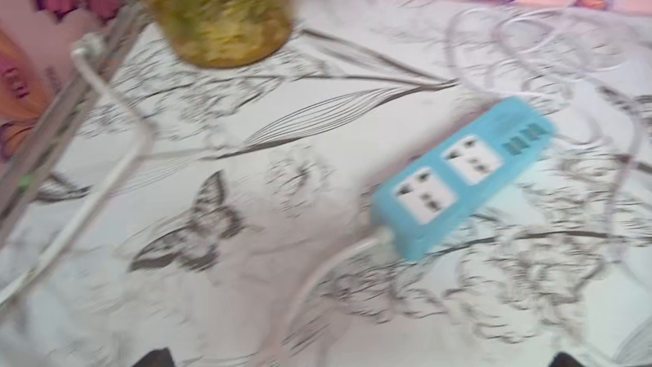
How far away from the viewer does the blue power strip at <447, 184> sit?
10.7in
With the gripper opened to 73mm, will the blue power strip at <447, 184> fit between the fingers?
Yes
